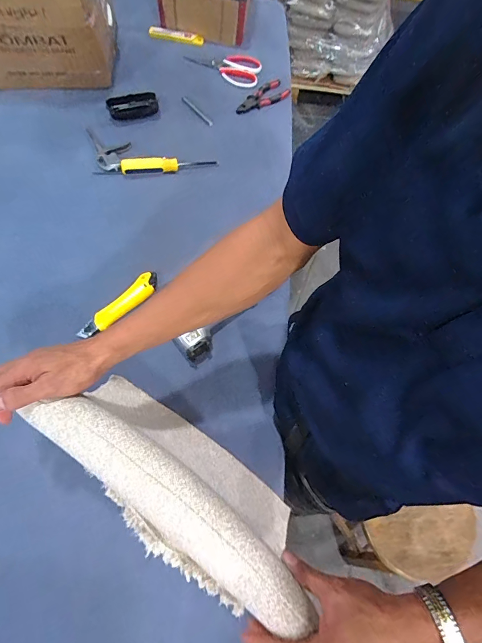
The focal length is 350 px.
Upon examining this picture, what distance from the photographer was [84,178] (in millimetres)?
702

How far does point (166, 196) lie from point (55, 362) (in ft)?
1.52

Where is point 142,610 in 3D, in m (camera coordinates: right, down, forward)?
(-0.136, 0.397, 0.479)

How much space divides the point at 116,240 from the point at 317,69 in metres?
1.58

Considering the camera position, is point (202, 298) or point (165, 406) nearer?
point (202, 298)

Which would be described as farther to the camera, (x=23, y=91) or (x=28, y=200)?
(x=23, y=91)

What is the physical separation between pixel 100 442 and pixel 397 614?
0.32 m

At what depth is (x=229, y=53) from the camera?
0.86m

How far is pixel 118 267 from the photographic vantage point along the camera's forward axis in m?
0.68

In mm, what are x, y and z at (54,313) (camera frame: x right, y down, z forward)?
(-334, -14, 628)

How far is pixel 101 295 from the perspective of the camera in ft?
2.18

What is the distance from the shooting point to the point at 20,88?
0.81 meters

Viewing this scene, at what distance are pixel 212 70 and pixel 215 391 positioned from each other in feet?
2.56

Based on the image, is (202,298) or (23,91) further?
(23,91)

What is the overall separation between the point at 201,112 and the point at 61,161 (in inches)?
13.14

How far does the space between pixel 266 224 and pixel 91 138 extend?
0.58 metres

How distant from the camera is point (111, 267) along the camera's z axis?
0.67 meters

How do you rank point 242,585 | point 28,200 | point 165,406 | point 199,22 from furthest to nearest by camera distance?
point 199,22, point 28,200, point 165,406, point 242,585

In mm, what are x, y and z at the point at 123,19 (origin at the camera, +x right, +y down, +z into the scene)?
(-311, -799, 924)

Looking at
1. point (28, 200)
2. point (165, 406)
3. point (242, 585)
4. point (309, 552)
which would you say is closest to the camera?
point (242, 585)

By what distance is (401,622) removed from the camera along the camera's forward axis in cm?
31.1

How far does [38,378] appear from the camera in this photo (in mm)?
360

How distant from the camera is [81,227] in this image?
666mm
